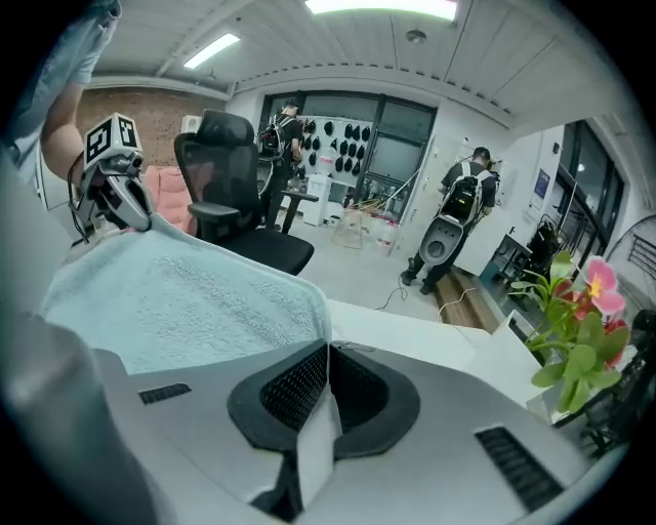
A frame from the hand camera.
How do the spot at (312, 192) and the spot at (346, 309) compare, which is closer to the camera? Reply in plain English. Pretty sure it's the spot at (346, 309).
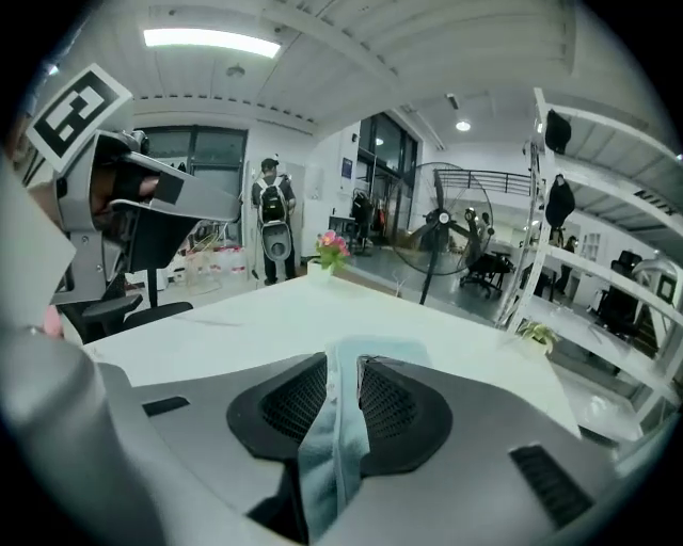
How do the spot at (327, 351) and the spot at (324, 189) compare, which is closer to the camera? Reply in plain English. Pretty sure it's the spot at (327, 351).
